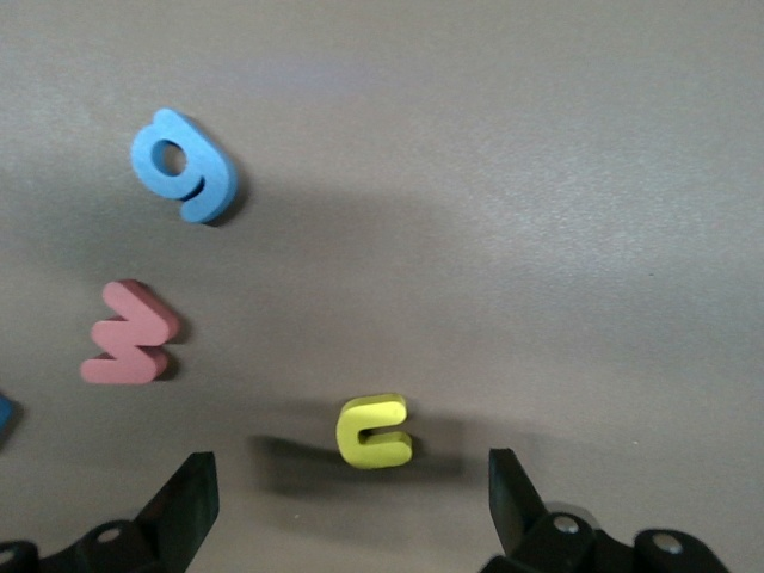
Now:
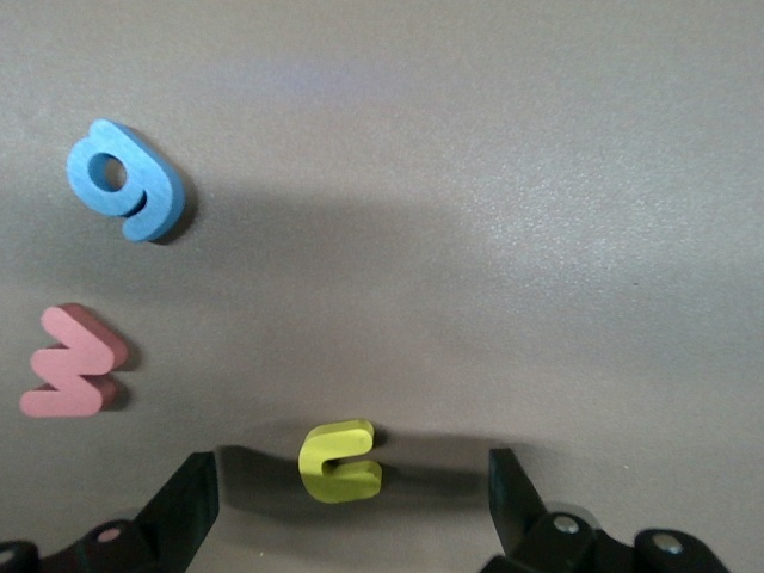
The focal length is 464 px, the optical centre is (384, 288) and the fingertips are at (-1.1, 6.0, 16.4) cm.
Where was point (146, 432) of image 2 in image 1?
[193, 401]
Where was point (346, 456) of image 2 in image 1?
[380, 426]
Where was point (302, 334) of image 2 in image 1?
[340, 314]
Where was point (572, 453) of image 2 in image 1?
[579, 438]
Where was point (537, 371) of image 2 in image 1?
[554, 355]
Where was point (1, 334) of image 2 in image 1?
[62, 306]
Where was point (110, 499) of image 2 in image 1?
[158, 463]
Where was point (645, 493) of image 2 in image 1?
[646, 482]
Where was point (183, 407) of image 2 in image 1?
[228, 378]
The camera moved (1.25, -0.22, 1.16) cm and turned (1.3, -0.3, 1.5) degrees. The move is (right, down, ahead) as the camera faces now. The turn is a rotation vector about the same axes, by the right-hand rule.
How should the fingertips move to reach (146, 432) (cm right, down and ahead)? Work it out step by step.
Same point in image 1: (193, 401)
Lens distortion: small
With the camera's turn undone = (193, 401) rotated by (-1.3, 0.3, -1.5) degrees = (198, 417)
Parallax in x = 198 − 146 = 52 px
Pixels from centre = 198 − 384 = -186 px
Depth = (focal length × move right − pixels from centre × move ahead) / parallax = (464 × 1.25 − (-186) × 1.16) / 52 = (580 − (-215.76)) / 52 = 795.76 / 52 = 15.3 cm
Right of the camera ≈ -8.0 cm
Down from the camera ≈ 4.8 cm
Offset = (right, down, depth) − fingertips = (-8.0, 4.8, 15.3) − (-1.1, 6.0, 16.4) = (-6.9, -1.2, -1.1) cm
Is that point where the fingertips would close? no
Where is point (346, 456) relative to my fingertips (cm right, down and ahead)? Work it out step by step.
Same point in image 1: (380, 426)
Lens distortion: small
With the camera's turn undone = (380, 426) rotated by (-1.3, 0.3, -1.5) degrees = (386, 438)
Parallax in x = 386 − 346 = 40 px
Pixels from centre = 386 − 384 = 2 px
Depth = (focal length × move right − pixels from centre × move ahead) / parallax = (464 × 1.25 − 2 × 1.16) / 40 = (580 − 2.32) / 40 = 577.68 / 40 = 14.4 cm
Right of the camera = (x − centre x) × depth / focal length = (346 − 384) × 14.4 / 464 = -1.2 cm
Down from the camera = (y − centre y) × depth / focal length = (456 − 288) × 14.4 / 464 = 5.2 cm
Offset = (right, down, depth) − fingertips = (-1.2, 5.2, 14.4) − (-1.1, 6.0, 16.4) = (-0.1, -0.8, -2.0) cm
Is that point where the fingertips would close? yes
